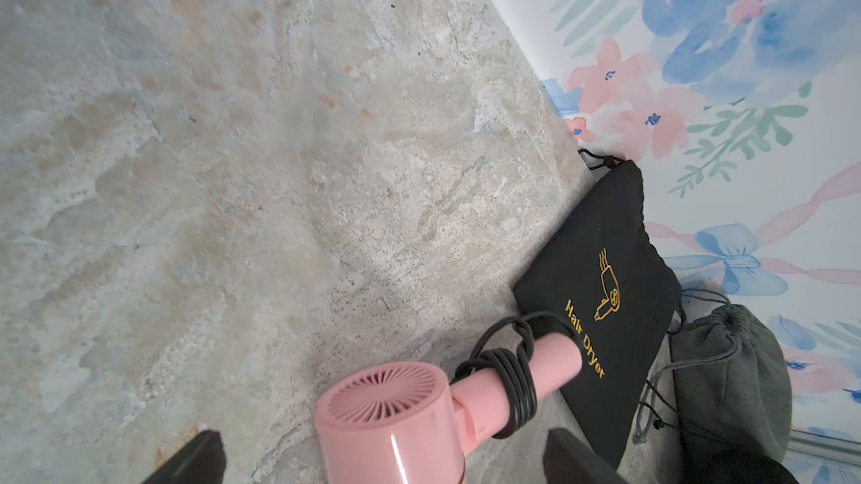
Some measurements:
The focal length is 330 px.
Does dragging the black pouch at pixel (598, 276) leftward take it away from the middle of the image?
no
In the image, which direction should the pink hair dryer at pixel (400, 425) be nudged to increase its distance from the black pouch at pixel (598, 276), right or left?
left
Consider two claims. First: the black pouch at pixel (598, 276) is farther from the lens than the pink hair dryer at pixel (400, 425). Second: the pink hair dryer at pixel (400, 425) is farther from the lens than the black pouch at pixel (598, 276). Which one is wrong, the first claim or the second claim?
the second claim
